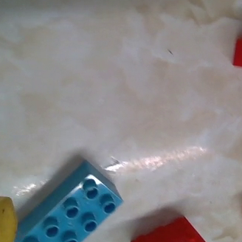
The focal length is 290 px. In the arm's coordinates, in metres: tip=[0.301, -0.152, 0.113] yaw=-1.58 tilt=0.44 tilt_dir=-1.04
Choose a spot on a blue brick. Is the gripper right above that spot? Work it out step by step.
Blue brick: at (68, 215)
Where the gripper would land: (82, 127)
Error right in the picture ≈ -0.015 m
Error up in the picture ≈ -0.047 m
Picture right, in the arm's axes = (cos(yaw), sin(yaw)) = (cos(-1.58), sin(-1.58)) = (-0.009, -1.000)
Picture up, in the arm's axes = (-sin(yaw), cos(yaw)) = (1.000, -0.009)
Move = error right × picture right + error up × picture up = -0.015 × (-0.009, -1.000) + (-0.047) × (1.000, -0.009) = (-0.047, 0.015) m
New position = tip + move = (0.301, -0.152) + (-0.047, 0.015) = (0.254, -0.137) m
Length of the move = √((-0.047)² + 0.015²) = 0.049 m
Lined up (within 0.02 m)? 0.049 ≥ 0.02, so no
